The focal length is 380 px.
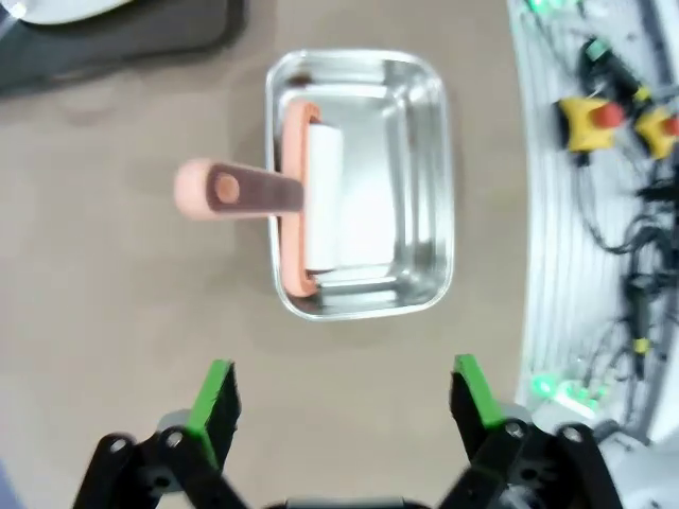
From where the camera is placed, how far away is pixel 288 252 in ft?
0.83

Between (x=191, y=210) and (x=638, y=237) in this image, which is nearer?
(x=191, y=210)

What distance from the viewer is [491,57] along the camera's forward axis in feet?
1.05

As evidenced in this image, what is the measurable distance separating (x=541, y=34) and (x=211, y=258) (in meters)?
0.59

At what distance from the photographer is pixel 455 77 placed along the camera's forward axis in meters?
0.32

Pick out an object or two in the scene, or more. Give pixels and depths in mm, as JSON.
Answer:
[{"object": "pan", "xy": [424, 191], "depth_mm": 298}]

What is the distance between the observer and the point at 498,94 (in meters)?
0.33

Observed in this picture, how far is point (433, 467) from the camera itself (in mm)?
370

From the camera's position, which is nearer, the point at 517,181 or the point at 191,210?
the point at 191,210

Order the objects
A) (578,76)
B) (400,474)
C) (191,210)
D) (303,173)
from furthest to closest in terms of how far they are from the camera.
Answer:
(578,76) > (400,474) > (303,173) > (191,210)

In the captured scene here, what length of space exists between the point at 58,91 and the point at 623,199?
2.690 feet

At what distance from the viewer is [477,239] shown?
0.34 meters

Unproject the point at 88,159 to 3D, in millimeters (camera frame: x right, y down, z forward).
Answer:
(-206, -83, 263)

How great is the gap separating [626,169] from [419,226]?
537mm

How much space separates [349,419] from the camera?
33.9 centimetres

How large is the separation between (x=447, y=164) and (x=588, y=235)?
442mm

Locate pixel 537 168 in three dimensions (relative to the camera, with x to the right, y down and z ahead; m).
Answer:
(0.297, -0.138, 0.512)

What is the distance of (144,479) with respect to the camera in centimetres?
9.0
